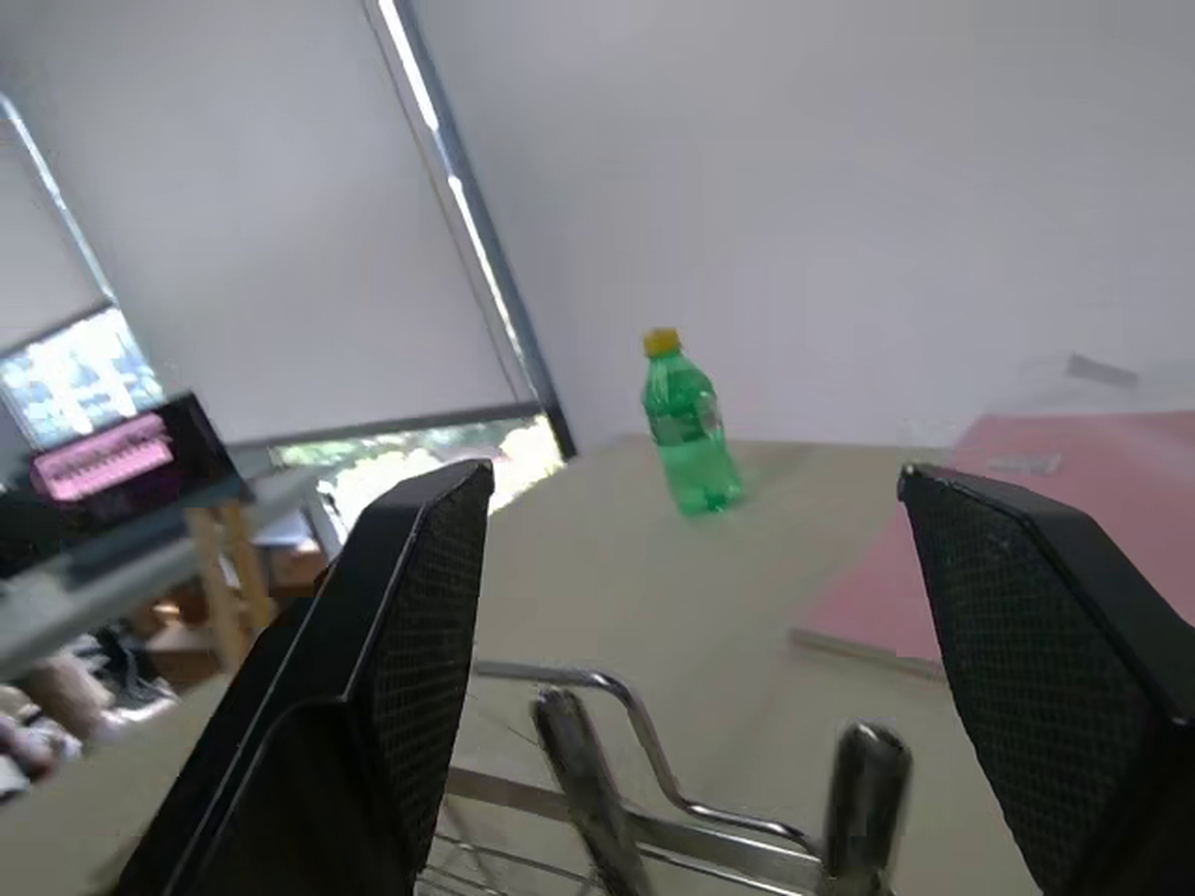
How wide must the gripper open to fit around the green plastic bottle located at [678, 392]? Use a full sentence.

The green plastic bottle located at [678, 392] measures 0.060 m across.

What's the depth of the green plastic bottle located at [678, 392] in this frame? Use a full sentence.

The range from the camera to the green plastic bottle located at [678, 392] is 0.633 m.

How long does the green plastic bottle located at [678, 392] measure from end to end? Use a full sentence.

End to end, the green plastic bottle located at [678, 392] spans about 0.165 m.

